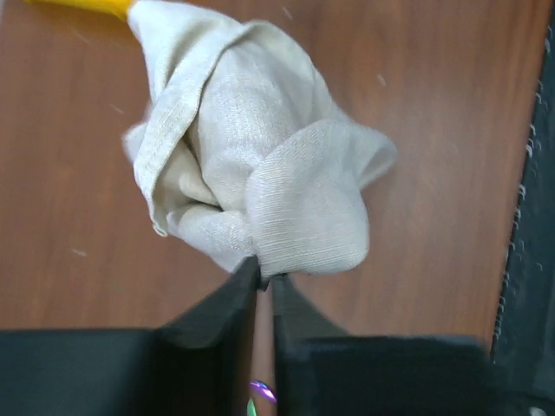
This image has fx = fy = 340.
Taking depth into account, the surface at 274,69 and the surface at 456,95 are 24.5 centimeters apart.
The depth of the surface at 1,242 is 41.9 centimeters.
The distance from the camera to the surface at 324,282 is 37.0 centimeters.
Relative to the surface at 213,332, the surface at 437,204 is further back by 28.6 centimeters.
Taking depth into account, the surface at 324,282 and the surface at 213,332 are 30.8 centimeters apart.
Relative to the camera, the surface at 495,46 sits at a depth of 35.5 centimeters.
